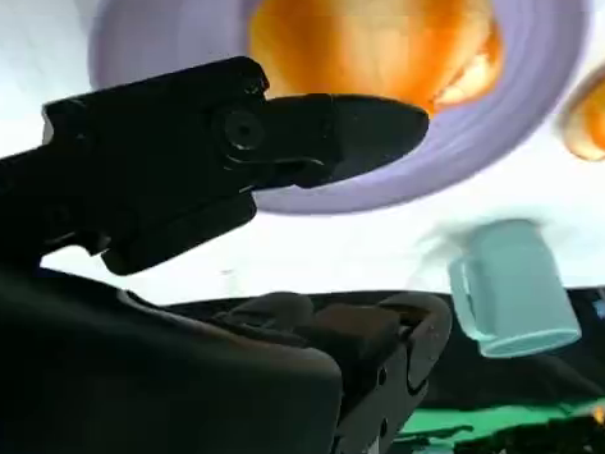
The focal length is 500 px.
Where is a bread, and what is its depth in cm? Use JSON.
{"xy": [377, 19], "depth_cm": 16.7}
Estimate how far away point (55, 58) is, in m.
0.20
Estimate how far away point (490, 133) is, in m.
0.27
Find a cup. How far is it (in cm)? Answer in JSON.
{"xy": [512, 289], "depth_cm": 38.6}
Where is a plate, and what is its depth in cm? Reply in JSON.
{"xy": [544, 83], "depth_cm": 23.0}
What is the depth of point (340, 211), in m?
0.30
